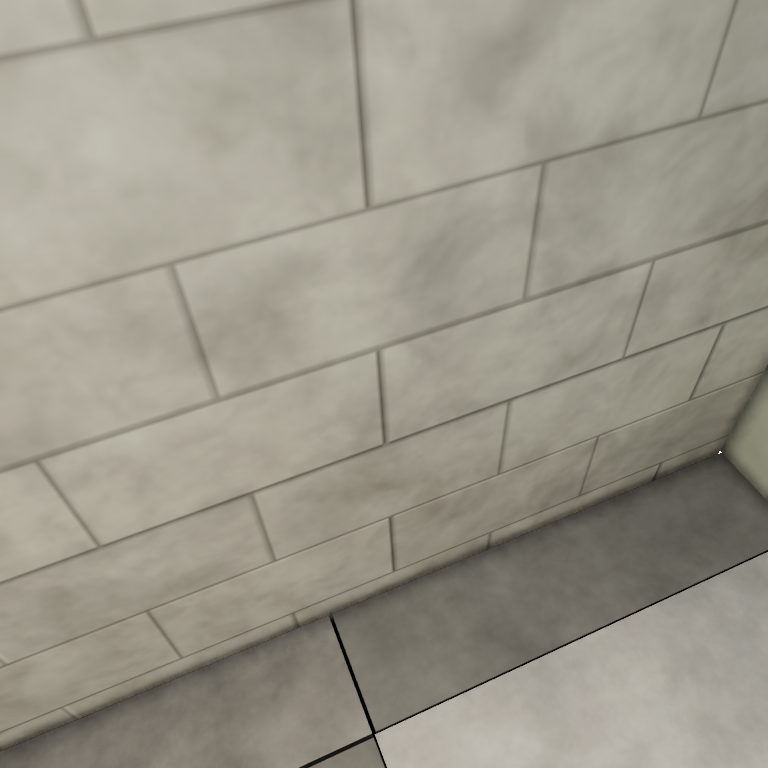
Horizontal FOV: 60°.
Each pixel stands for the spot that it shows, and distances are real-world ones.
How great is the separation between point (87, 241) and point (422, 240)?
1.196ft

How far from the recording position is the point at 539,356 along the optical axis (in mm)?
1047

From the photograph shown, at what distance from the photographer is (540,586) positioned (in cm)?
140.1

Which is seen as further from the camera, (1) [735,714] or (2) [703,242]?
(1) [735,714]

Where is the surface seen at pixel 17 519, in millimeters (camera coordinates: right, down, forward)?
(-465, 172, 847)

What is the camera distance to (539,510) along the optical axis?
4.722 feet

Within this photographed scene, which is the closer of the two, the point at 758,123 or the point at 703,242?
the point at 758,123

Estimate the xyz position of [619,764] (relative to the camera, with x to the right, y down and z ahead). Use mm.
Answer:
(414, 670, 1176)

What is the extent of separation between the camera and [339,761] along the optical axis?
3.930ft

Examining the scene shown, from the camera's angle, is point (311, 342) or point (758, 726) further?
point (758, 726)

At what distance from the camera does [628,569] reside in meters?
1.418

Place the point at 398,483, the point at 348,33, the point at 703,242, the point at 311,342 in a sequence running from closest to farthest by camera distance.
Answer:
the point at 348,33 → the point at 311,342 → the point at 703,242 → the point at 398,483

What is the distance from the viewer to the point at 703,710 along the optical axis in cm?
122.8

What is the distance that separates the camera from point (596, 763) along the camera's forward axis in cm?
117.9

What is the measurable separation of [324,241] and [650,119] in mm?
421

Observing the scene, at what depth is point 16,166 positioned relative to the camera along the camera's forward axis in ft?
1.844

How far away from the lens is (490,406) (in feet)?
3.575

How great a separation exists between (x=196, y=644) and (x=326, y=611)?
263 mm

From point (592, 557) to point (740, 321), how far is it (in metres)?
0.572

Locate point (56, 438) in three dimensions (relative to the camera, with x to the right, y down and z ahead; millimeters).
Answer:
(-383, 64, 781)

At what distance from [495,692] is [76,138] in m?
1.157

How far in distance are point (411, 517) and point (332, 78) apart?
2.707 feet

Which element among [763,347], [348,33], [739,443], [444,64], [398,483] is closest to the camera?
[348,33]
